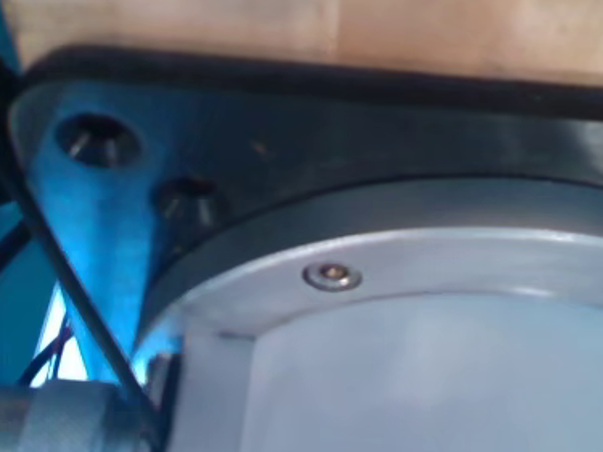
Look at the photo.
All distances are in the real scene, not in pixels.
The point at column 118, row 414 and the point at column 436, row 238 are 57 mm apart.
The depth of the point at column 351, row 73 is 129 mm.
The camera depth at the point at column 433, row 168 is 134 mm.
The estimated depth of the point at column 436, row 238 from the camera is 132 mm.
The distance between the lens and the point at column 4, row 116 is 144 mm.
